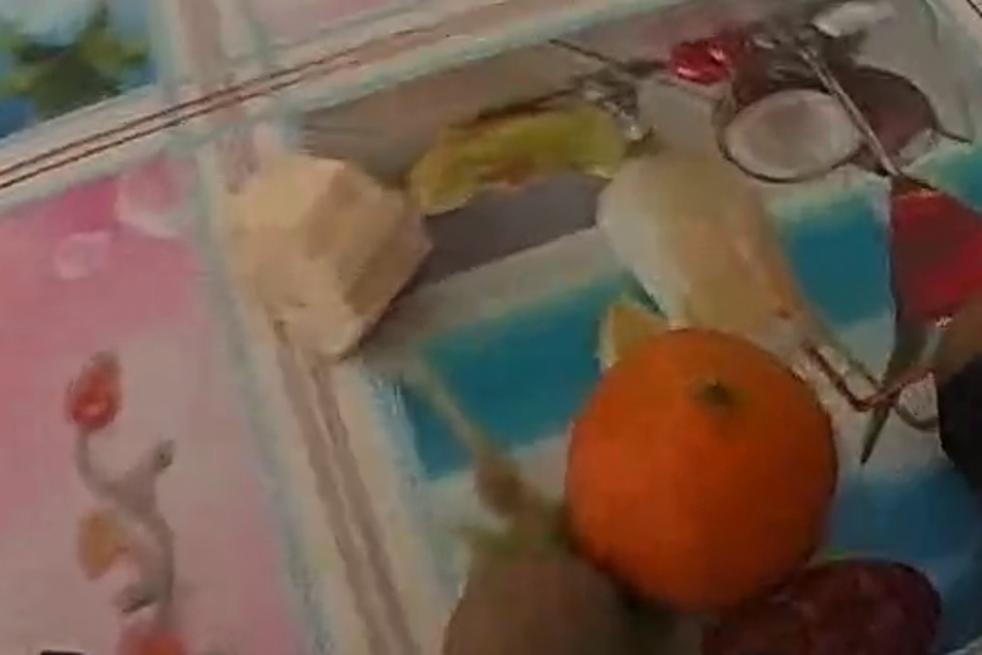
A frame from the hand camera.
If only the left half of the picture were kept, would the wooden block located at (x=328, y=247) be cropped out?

No

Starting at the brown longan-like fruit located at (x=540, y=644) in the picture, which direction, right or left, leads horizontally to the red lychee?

Right

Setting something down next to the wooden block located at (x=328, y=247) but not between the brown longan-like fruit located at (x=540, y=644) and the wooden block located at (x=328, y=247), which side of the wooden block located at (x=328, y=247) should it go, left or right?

Left

